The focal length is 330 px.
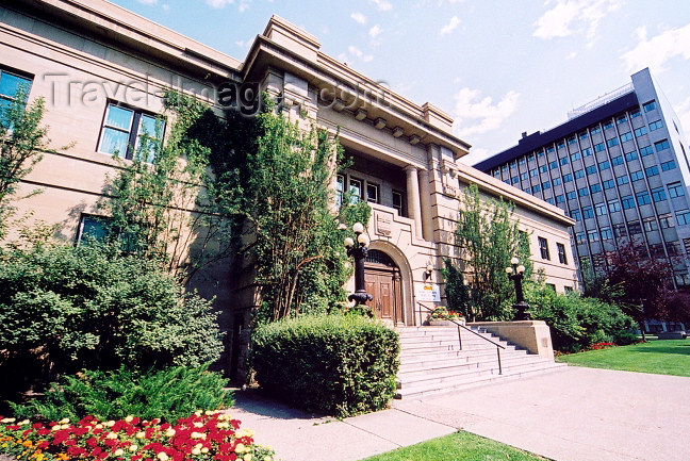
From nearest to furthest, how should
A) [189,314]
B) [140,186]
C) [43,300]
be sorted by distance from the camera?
[43,300], [189,314], [140,186]

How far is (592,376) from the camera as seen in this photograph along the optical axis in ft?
31.5

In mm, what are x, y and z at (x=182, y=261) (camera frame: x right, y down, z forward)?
(-5213, 992, 10870)

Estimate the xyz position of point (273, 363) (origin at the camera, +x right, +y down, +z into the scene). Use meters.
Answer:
(-1.64, 3.06, 7.70)

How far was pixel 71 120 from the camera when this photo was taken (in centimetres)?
1066

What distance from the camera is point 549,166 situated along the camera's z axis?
58.8 m

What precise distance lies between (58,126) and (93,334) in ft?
26.1

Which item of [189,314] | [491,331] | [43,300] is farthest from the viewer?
[491,331]

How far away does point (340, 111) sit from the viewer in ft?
48.7

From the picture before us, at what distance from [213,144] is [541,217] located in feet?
86.5

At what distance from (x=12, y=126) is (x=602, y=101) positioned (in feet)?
267

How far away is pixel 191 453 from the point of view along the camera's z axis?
3866mm

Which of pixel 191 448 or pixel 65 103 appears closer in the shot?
pixel 191 448

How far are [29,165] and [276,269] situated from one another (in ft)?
24.4

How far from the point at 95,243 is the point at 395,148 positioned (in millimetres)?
12868

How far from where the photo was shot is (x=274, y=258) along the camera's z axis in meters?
9.96

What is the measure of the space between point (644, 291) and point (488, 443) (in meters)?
31.5

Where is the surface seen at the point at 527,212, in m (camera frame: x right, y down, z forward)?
(14.77, -1.47, 26.43)

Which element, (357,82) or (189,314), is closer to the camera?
(189,314)

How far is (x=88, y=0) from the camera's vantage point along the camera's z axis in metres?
11.7

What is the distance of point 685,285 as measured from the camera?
4331 cm

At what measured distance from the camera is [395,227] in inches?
587

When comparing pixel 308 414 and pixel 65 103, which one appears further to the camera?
pixel 65 103
